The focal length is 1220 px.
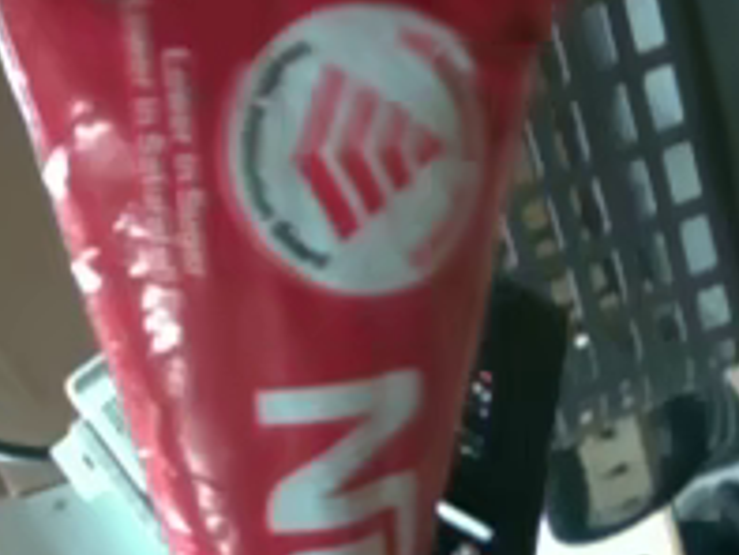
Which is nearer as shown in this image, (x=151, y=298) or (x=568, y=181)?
(x=151, y=298)

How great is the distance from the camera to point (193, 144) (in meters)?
0.065

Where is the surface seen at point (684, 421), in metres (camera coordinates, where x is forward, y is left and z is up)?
(2.154, -0.550, -0.258)

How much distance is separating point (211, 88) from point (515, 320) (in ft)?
0.740

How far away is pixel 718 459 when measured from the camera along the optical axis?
2319 mm

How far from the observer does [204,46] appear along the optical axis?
65mm

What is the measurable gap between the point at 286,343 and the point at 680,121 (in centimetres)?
51.5

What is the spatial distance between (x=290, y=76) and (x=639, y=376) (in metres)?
0.553

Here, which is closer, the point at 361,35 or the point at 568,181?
the point at 361,35

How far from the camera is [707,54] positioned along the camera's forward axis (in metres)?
0.560

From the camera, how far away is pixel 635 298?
0.582 meters

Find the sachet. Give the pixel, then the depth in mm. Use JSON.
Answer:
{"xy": [294, 305], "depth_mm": 66}

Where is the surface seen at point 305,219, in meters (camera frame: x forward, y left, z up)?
(0.066, 0.003, 0.003)

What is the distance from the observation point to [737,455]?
234.0 cm

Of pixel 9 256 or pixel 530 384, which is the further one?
pixel 9 256

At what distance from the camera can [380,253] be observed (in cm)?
6.7

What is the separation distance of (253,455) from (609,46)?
1.650ft

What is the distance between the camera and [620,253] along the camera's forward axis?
0.574 meters
